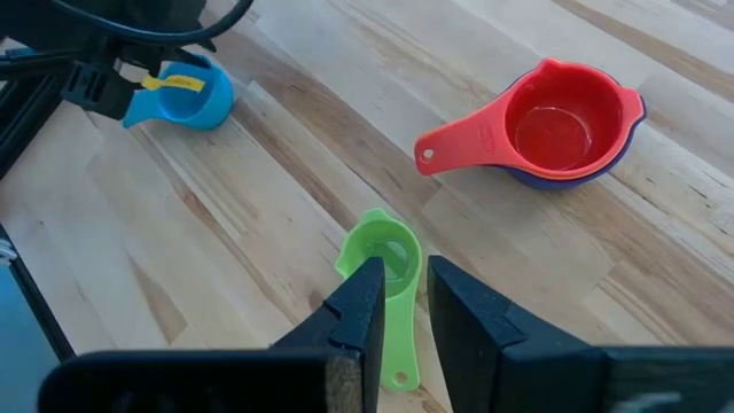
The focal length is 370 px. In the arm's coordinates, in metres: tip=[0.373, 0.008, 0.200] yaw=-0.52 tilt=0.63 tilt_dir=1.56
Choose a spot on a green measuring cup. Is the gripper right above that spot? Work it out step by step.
Green measuring cup: at (381, 236)
Spot straight below the gripper: (475, 274)
Offset right in the picture ~ -0.073 m
Offset up in the picture ~ 0.031 m
Picture right, in the arm's axes = (cos(yaw), sin(yaw)) = (cos(-0.52), sin(-0.52)) = (0.868, -0.497)
Picture up, in the arm's axes = (-sin(yaw), cos(yaw)) = (0.497, 0.868)
Move = offset right * picture right + offset up * picture up = -0.073 * (0.868, -0.497) + 0.031 * (0.497, 0.868) = (-0.048, 0.063) m
New position = tip + move = (0.373, 0.008) + (-0.048, 0.063) = (0.325, 0.071) m
Length of the move = sqrt((-0.048)**2 + 0.063**2) = 0.079 m
Lined up (within 0.02 m)? 0.079 >= 0.02, so no
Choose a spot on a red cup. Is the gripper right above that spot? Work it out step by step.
Red cup: at (552, 131)
Spot straight below the gripper: (475, 274)
Offset right in the picture ~ 0.064 m
Offset up in the picture ~ 0.107 m
Picture right, in the arm's axes = (cos(yaw), sin(yaw)) = (cos(-0.52), sin(-0.52)) = (0.868, -0.497)
Picture up, in the arm's axes = (-sin(yaw), cos(yaw)) = (0.497, 0.868)
Move = offset right * picture right + offset up * picture up = 0.064 * (0.868, -0.497) + 0.107 * (0.497, 0.868) = (0.109, 0.061) m
New position = tip + move = (0.373, 0.008) + (0.109, 0.061) = (0.482, 0.069) m
Length of the move = sqrt(0.109**2 + 0.061**2) = 0.125 m
Lined up (within 0.02 m)? 0.125 >= 0.02, so no
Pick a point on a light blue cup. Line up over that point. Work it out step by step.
Light blue cup: at (197, 109)
Spot straight below the gripper: (475, 274)
Offset right in the picture ~ -0.263 m
Offset up in the picture ~ 0.165 m
Picture right, in the arm's axes = (cos(yaw), sin(yaw)) = (cos(-0.52), sin(-0.52)) = (0.868, -0.497)
Picture up, in the arm's axes = (-sin(yaw), cos(yaw)) = (0.497, 0.868)
Move = offset right * picture right + offset up * picture up = -0.263 * (0.868, -0.497) + 0.165 * (0.497, 0.868) = (-0.146, 0.274) m
New position = tip + move = (0.373, 0.008) + (-0.146, 0.274) = (0.227, 0.282) m
Length of the move = sqrt((-0.146)**2 + 0.274**2) = 0.310 m
Already lined up (within 0.02 m)? 0.310 >= 0.02, so no
